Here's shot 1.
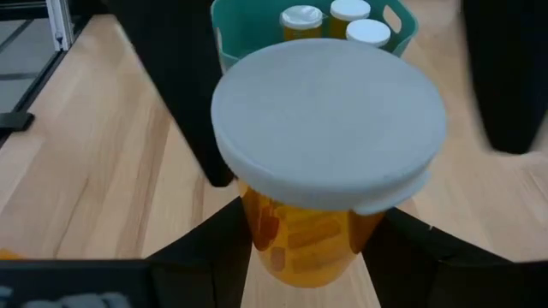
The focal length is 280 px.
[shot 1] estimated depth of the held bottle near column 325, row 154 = 0.047 m
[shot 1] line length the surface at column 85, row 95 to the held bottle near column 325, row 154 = 0.398 m
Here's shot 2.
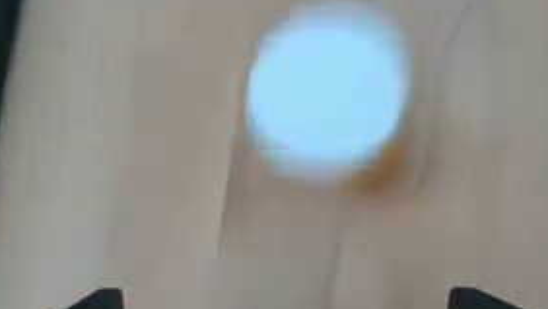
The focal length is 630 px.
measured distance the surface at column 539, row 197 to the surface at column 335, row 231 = 0.070 m
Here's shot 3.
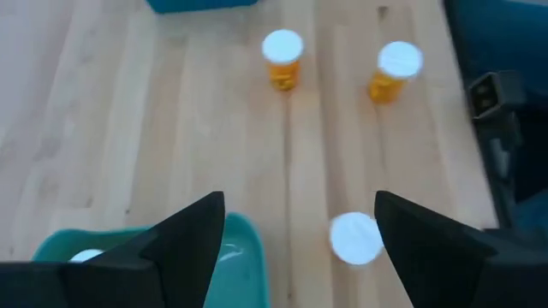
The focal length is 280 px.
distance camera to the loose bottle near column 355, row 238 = 0.239 m
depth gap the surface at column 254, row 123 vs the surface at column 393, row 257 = 0.260 m
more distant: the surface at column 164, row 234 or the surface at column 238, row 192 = the surface at column 238, row 192
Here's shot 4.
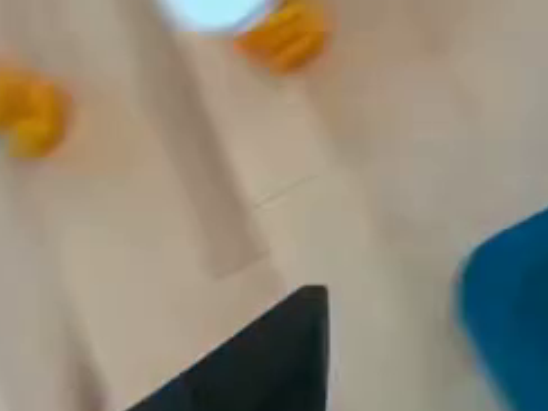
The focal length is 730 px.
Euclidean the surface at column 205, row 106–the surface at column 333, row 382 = 0.129 m
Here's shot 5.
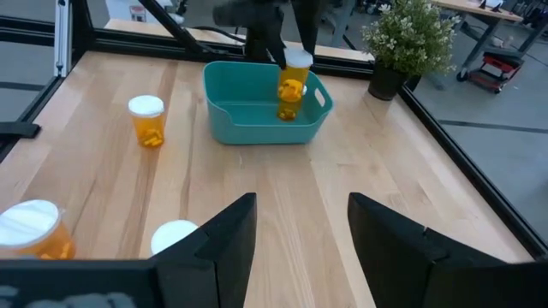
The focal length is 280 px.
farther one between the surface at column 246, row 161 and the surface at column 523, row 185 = the surface at column 523, row 185
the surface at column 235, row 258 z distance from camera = 0.072 m
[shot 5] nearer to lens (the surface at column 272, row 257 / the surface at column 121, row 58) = the surface at column 272, row 257
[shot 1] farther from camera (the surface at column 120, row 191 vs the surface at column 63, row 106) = the surface at column 63, row 106
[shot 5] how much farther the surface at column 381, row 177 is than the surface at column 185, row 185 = 0.087 m
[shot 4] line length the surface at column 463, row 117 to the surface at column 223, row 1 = 0.102 m
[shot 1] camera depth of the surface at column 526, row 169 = 0.256 m
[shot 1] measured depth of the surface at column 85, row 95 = 0.349 m
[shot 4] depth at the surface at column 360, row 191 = 0.293 m
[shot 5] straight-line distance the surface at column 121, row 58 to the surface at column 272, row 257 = 0.516 m
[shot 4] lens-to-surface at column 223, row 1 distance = 0.252 m
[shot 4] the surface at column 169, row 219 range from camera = 0.324 m
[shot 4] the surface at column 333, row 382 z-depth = 0.288 m
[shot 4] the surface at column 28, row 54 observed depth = 0.363 m
